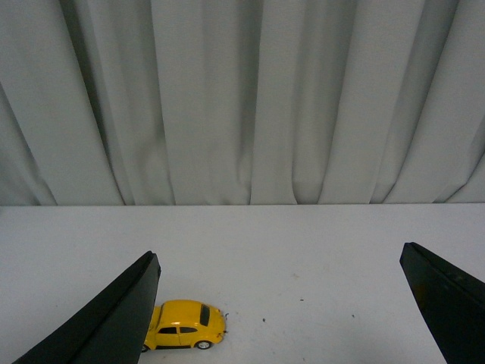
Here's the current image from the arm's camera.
**how far is the yellow beetle toy off the gripper line vertically in the hand cam
No need to be exact.**
21 cm down.

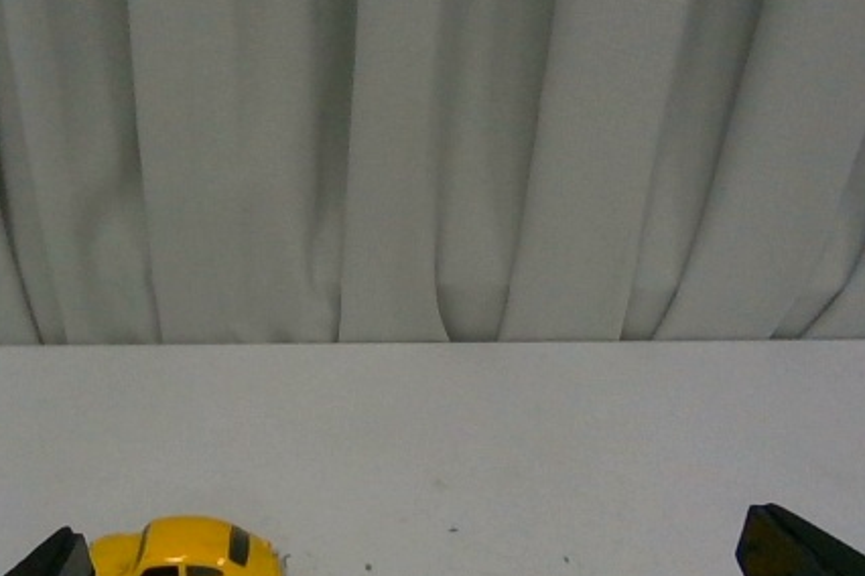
**how far is the toy off the gripper line vertically in the hand cam
No need to be exact.**
21 cm down.

